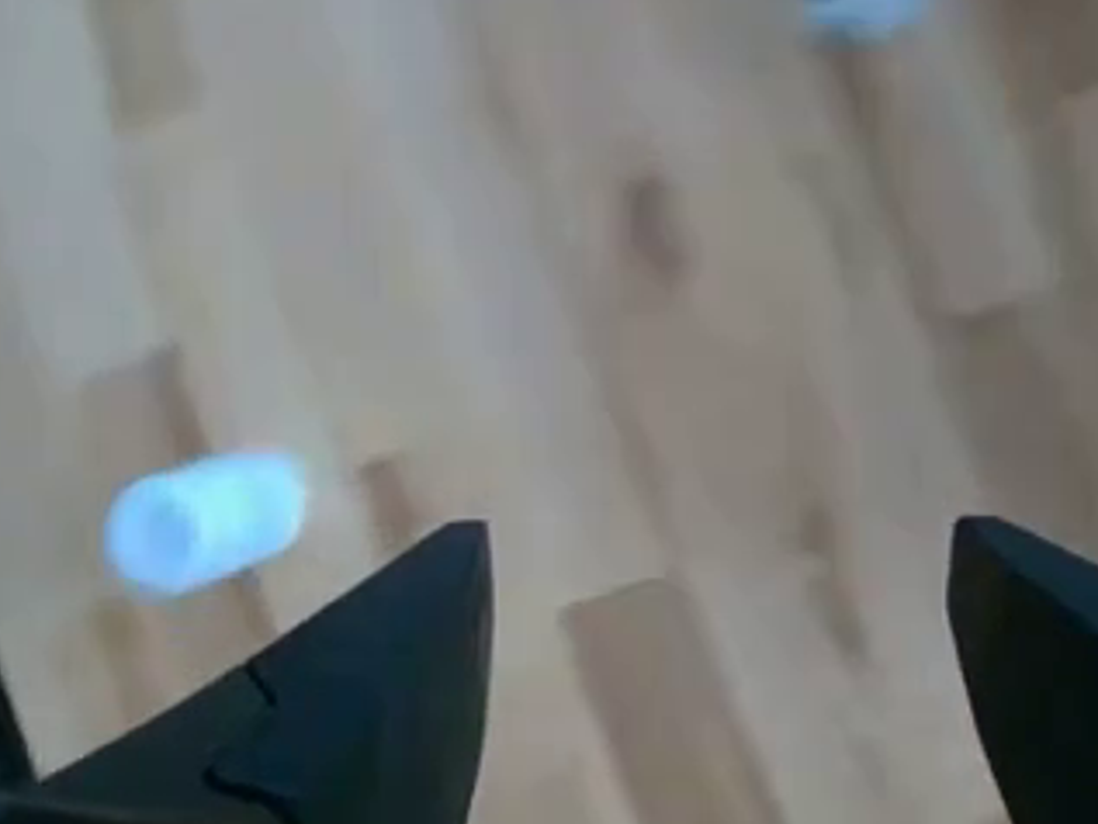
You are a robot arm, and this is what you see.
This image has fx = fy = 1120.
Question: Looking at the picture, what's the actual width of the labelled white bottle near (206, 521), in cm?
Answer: Around 3.1 cm, I'd say.

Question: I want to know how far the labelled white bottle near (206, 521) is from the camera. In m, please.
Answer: 0.295 m.

